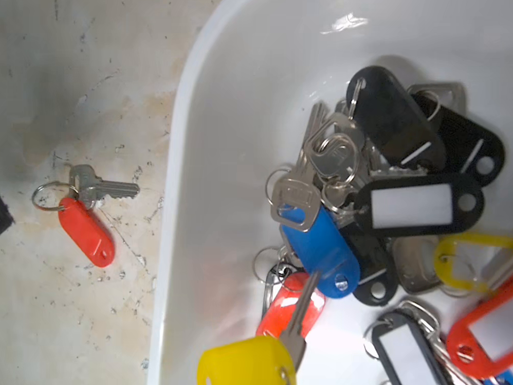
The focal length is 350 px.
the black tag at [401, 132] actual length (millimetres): 47
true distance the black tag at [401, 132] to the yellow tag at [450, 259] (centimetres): 5.2
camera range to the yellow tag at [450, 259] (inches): 5.6
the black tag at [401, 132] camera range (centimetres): 13.2
